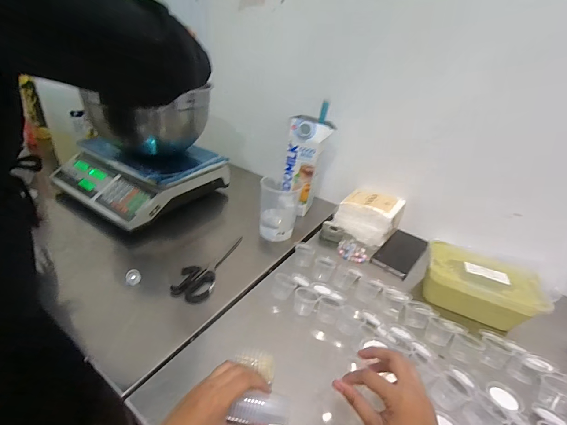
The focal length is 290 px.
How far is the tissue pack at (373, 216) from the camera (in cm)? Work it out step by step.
Endpoints: (341, 201), (396, 229)
Physical size ≈ 14.3 cm
Size in pixels = sqrt((396 - 341)^2 + (229 - 201)^2) = 62 px
Depth = focal length * physical size / size in pixels = 290 * 14.3 / 62 = 66.9 cm
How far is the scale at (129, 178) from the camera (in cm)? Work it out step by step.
Endpoints: (53, 172), (227, 186)
Physical size ≈ 43.1 cm
Size in pixels = sqrt((227 - 53)^2 + (186 - 172)^2) = 175 px
Depth = focal length * physical size / size in pixels = 290 * 43.1 / 175 = 71.4 cm
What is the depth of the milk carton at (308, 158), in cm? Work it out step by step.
Endpoints: (329, 106), (297, 210)
Physical size ≈ 25.7 cm
Size in pixels = sqrt((329 - 297)^2 + (210 - 106)^2) = 109 px
Depth = focal length * physical size / size in pixels = 290 * 25.7 / 109 = 68.4 cm
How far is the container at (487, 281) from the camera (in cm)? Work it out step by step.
Endpoints: (426, 267), (551, 309)
Physical size ≈ 23.3 cm
Size in pixels = sqrt((551 - 426)^2 + (309 - 267)^2) = 132 px
Depth = focal length * physical size / size in pixels = 290 * 23.3 / 132 = 51.2 cm
